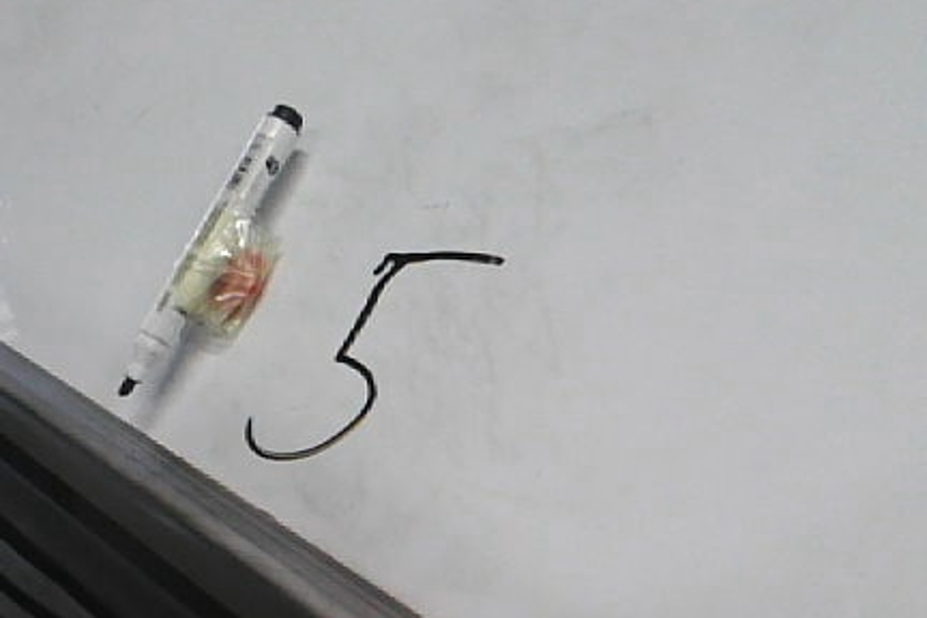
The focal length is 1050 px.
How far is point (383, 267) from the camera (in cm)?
38.3
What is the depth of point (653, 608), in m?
0.283
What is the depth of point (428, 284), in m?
0.368
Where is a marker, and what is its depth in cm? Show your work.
Position in the image: (269, 149)
Edge pixels: (125, 395), (293, 108)
Apparent size = sqrt((293 - 125)^2 + (395 - 108)^2) = 333 px
Real size: about 13.1 cm
Depth = focal length * real size / apparent size = 1050 * 13.1 / 333 = 41.3 cm
